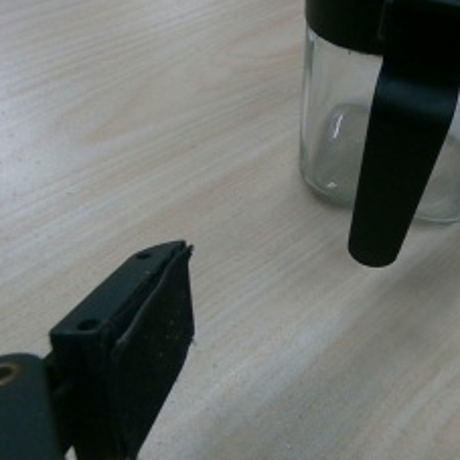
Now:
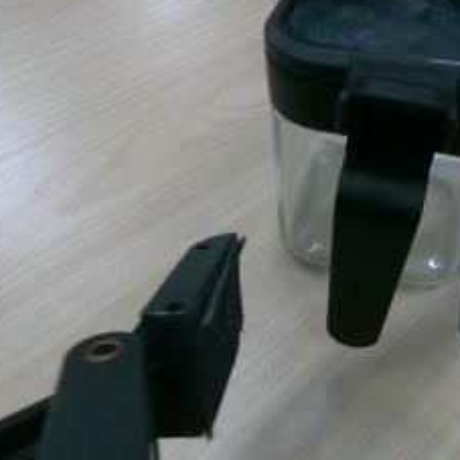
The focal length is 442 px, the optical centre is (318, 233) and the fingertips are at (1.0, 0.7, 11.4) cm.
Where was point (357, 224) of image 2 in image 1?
[389, 129]
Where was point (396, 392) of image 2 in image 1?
[406, 315]
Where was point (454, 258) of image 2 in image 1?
out of view
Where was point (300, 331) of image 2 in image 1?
[318, 257]
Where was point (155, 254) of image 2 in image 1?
[176, 184]
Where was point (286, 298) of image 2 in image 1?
[304, 229]
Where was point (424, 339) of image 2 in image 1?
[435, 271]
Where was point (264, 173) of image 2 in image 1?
[283, 117]
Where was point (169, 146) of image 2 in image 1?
[189, 88]
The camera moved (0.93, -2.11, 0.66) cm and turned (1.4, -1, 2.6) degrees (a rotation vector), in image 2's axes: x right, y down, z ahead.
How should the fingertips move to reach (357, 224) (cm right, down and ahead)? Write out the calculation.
Same point in image 1: (389, 129)
Lens distortion: small
Without the rotation = (389, 129) rotated by (-1.4, 1, -2.6) degrees = (392, 137)
Parallax in y = 137 - 224 = -87 px
Pixels from centre = 137 - 233 = -96 px
Depth = (focal length * move down - pixels from centre * move ahead) / parallax = (442 * (-2.11) - (-96) * 0.66) / (-87) = (-932.62 - (-63.36)) / (-87) = -869.26 / (-87) = 10.0 cm
Right of the camera = (x - centre x) * depth / focal length = (357 - 318) * 10.0 / 442 = 0.9 cm
Down from the camera = (y - centre y) * depth / focal length = (224 - 233) * 10.0 / 442 = -0.2 cm
From the fingertips = (right, down, depth) - fingertips = (0.9, -0.2, 10.0) - (1.0, 0.7, 11.4) = (-0.1, -0.9, -1.4) cm
Is that point where the fingertips would close? maybe
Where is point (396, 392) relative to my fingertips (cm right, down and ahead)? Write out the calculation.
Same point in image 1: (406, 315)
Lens distortion: small
Without the rotation = (406, 315) rotated by (-1.4, 1, -2.6) degrees = (418, 322)
Parallax in y = 322 - 392 = -70 px
Pixels from centre = 322 - 233 = 89 px
Depth = (focal length * move down - pixels from centre * move ahead) / parallax = (442 * (-2.11) - 89 * 0.66) / (-70) = (-932.62 - 58.74) / (-70) = -991.36 / (-70) = 14.2 cm
Right of the camera = (x - centre x) * depth / focal length = (396 - 318) * 14.2 / 442 = 2.5 cm
Down from the camera = (y - centre y) * depth / focal length = (392 - 233) * 14.2 / 442 = 5.1 cm
From the fingertips = (right, down, depth) - fingertips = (2.5, 5.1, 14.2) - (1.0, 0.7, 11.4) = (1.5, 4.4, 2.8) cm
Is that point where the fingertips would close? no
